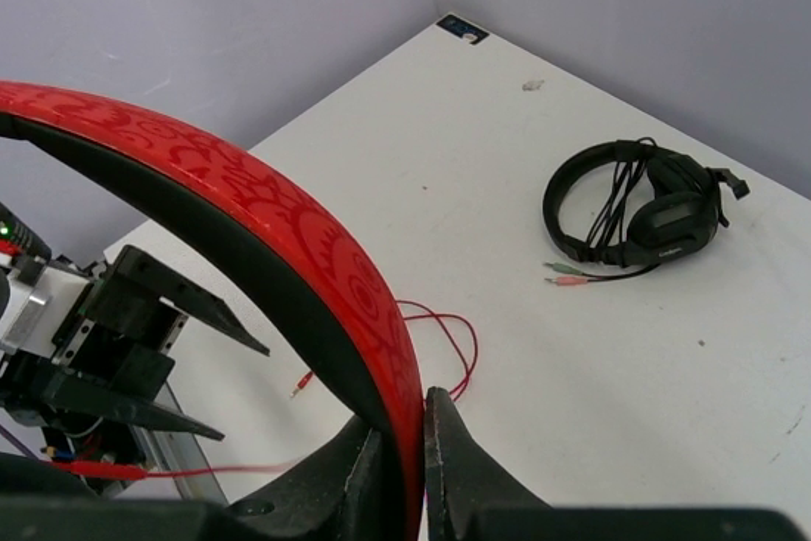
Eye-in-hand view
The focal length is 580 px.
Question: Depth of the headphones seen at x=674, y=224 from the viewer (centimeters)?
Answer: 58.2 centimeters

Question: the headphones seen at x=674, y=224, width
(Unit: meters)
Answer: 0.192 meters

